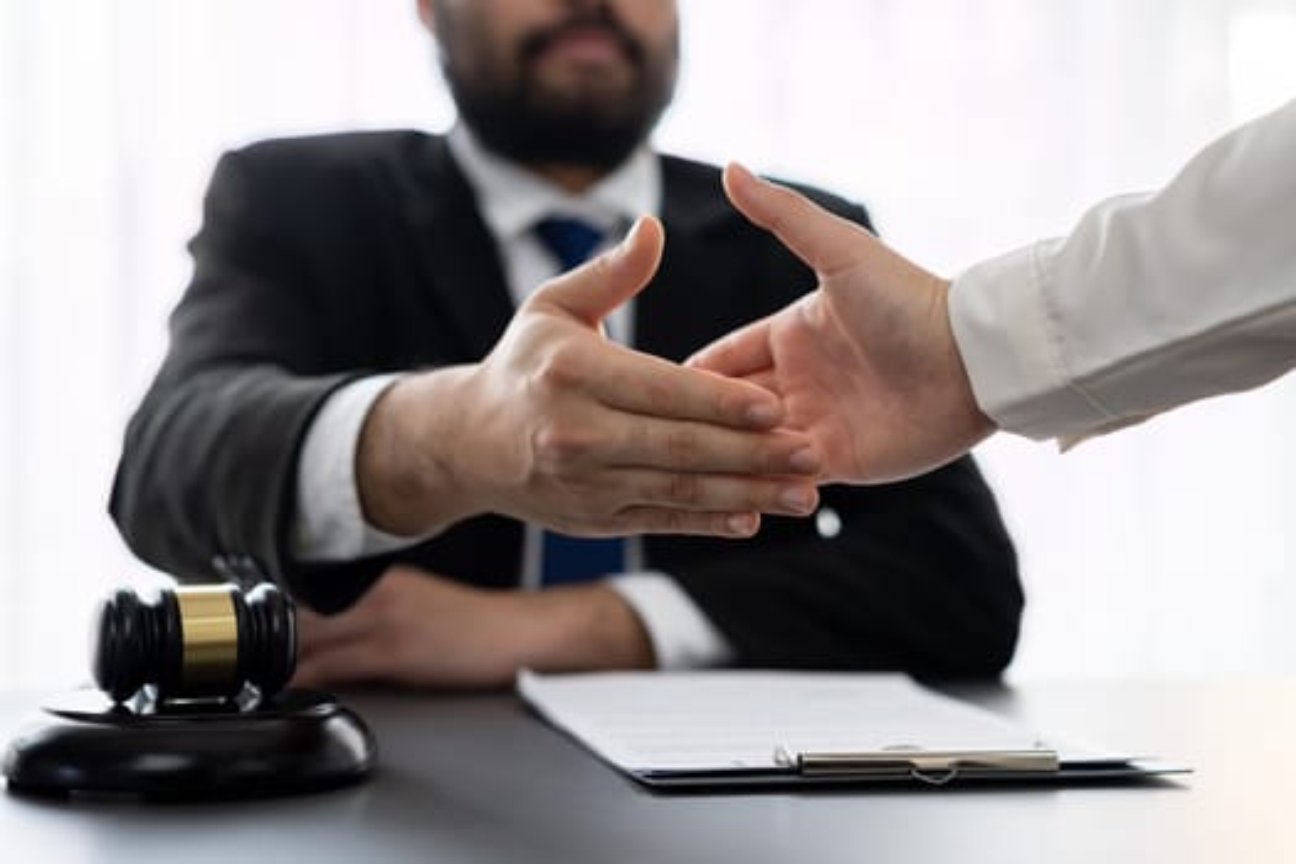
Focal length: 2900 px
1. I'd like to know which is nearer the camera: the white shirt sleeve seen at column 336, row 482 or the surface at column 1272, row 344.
The surface at column 1272, row 344.
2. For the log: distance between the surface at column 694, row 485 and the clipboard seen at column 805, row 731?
0.12 m.
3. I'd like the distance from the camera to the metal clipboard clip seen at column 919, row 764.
1.19 m.
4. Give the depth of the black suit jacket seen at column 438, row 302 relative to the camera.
1.98 m.
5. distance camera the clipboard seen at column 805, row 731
1.30 m.
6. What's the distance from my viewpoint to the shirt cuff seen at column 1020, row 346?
1.27 m.
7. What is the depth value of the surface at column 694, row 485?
1.30 m.
